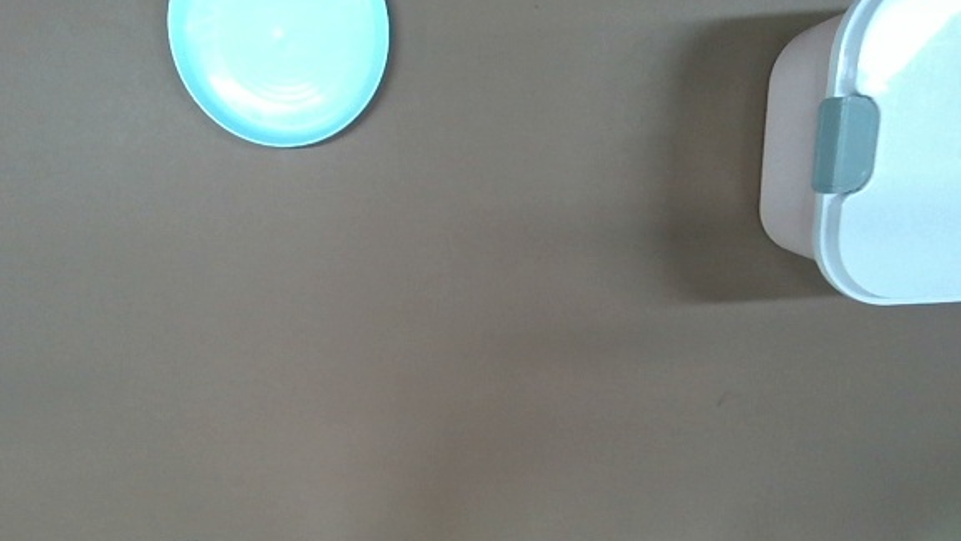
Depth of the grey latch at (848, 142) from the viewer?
446 mm.
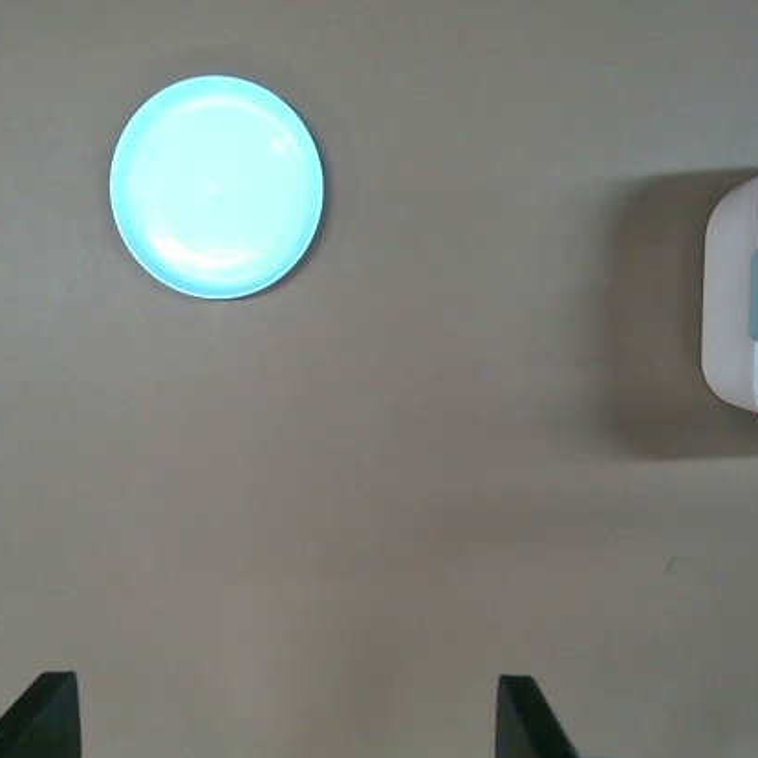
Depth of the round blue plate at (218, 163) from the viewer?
618 mm.
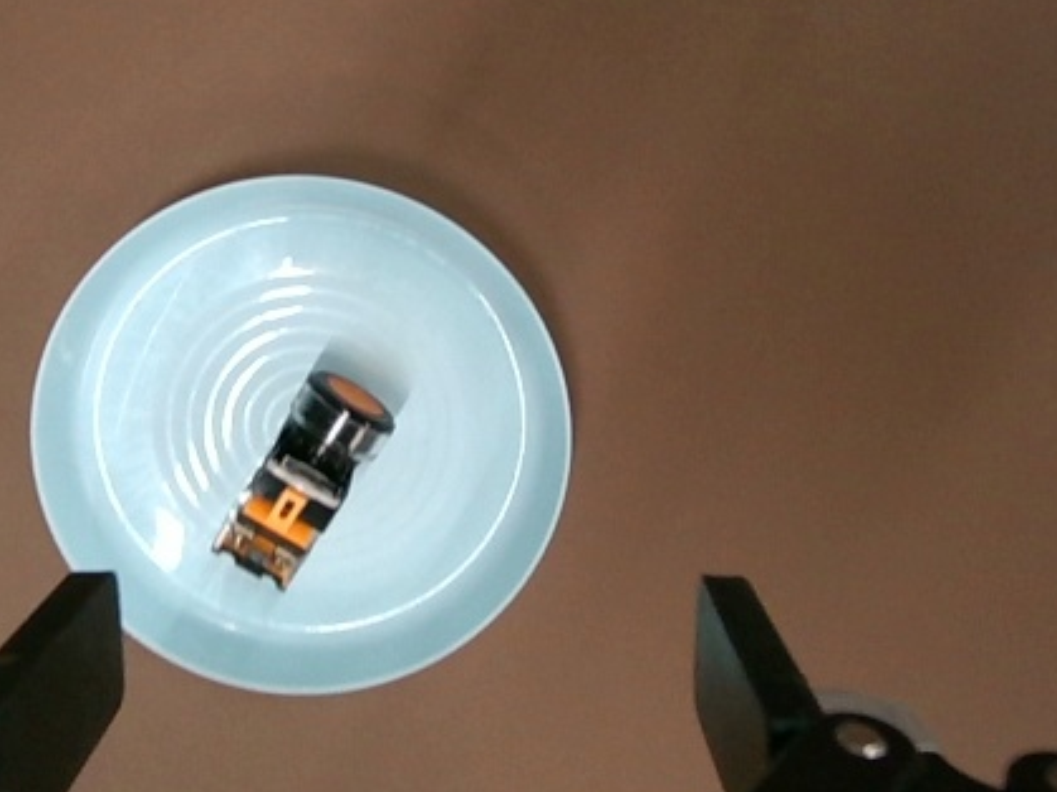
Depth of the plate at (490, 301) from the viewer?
339 mm.
